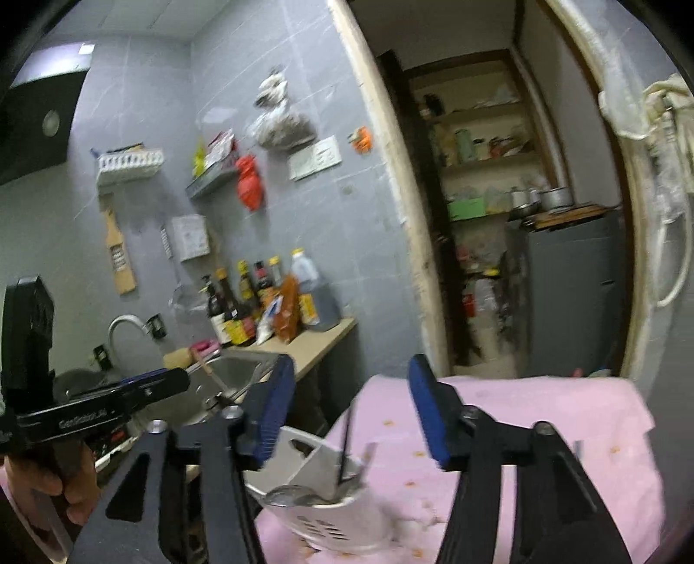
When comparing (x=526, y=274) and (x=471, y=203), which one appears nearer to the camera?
(x=526, y=274)

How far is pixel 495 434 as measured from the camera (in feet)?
0.208

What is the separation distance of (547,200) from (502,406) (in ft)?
3.709

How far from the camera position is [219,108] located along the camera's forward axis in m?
0.784

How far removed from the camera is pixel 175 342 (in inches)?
30.57

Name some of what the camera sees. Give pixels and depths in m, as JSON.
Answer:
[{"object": "pink cloth", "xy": [521, 412], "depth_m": 0.281}, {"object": "spoon", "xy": [291, 495], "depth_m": 0.147}, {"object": "white perforated utensil holder", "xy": [330, 521], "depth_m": 0.148}]

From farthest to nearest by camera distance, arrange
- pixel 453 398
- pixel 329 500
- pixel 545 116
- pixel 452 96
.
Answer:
1. pixel 452 96
2. pixel 545 116
3. pixel 329 500
4. pixel 453 398

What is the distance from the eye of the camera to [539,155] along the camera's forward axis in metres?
1.283

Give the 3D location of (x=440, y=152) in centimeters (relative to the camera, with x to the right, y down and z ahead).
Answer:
(63.6, -97.9, 159.8)

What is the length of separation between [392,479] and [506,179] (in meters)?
1.919

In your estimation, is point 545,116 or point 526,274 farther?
point 545,116

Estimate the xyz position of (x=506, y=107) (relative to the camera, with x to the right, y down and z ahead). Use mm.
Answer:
(1093, -1285, 1270)

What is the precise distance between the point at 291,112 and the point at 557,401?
0.862m

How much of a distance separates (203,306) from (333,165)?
66.4cm

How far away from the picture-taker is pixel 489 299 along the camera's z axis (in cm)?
142.4

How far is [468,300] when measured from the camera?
1462 millimetres

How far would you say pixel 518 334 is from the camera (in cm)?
120.4

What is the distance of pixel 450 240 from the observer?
4.524ft
